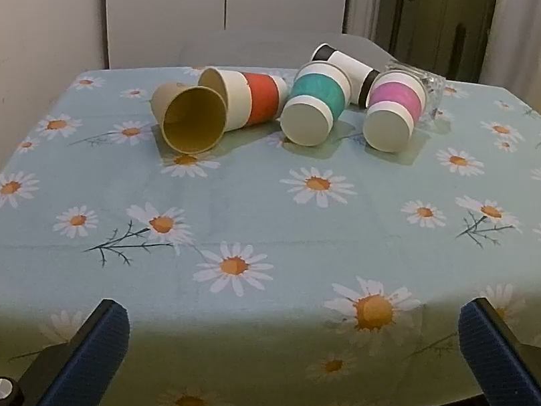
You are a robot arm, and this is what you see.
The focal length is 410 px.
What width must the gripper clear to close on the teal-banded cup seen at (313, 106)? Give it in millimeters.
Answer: 59 mm
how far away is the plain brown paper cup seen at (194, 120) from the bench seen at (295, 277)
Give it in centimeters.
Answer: 22.1 cm
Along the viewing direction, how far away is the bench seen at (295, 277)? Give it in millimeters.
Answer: 287 mm
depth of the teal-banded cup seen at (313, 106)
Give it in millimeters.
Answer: 420 mm
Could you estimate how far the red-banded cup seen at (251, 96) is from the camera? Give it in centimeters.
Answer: 43.9 cm
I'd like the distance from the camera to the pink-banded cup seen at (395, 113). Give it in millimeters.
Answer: 427 mm
